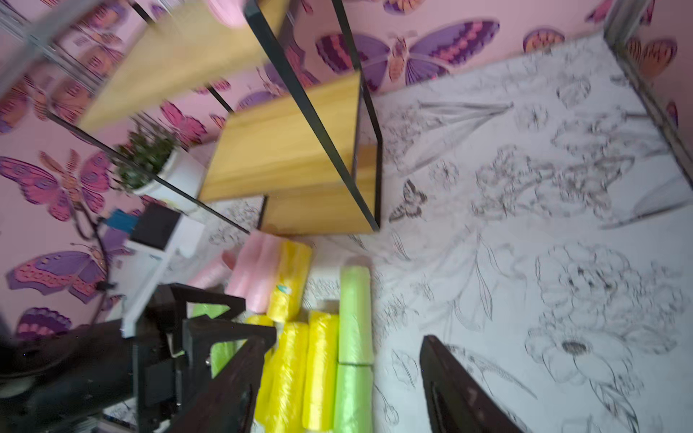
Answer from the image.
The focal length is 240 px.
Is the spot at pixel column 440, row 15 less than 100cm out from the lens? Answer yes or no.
yes
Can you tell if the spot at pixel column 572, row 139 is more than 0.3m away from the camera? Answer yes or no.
yes
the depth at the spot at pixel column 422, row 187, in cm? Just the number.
46.7
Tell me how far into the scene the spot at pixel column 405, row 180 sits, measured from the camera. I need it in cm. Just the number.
48.7
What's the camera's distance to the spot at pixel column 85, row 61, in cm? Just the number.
64.1
